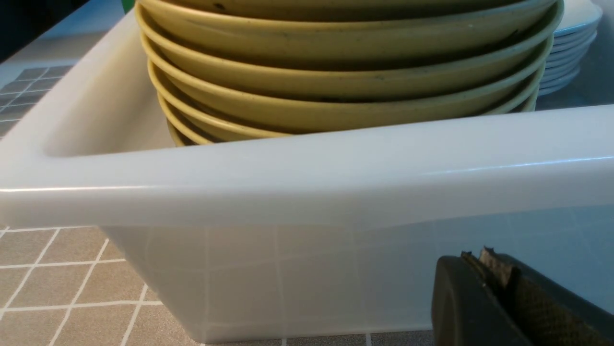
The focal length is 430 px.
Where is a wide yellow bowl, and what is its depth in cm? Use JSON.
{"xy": [352, 46], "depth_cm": 14.5}
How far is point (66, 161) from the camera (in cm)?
14.5
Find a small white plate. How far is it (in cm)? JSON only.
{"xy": [585, 16], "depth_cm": 35.1}
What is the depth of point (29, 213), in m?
0.137
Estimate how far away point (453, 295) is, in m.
0.099
